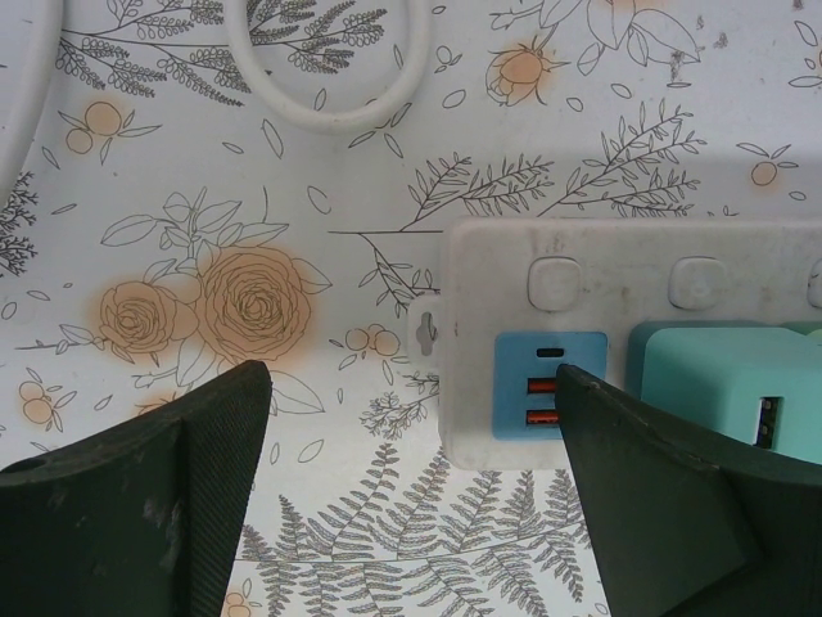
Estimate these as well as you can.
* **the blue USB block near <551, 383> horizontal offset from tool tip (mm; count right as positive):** 42
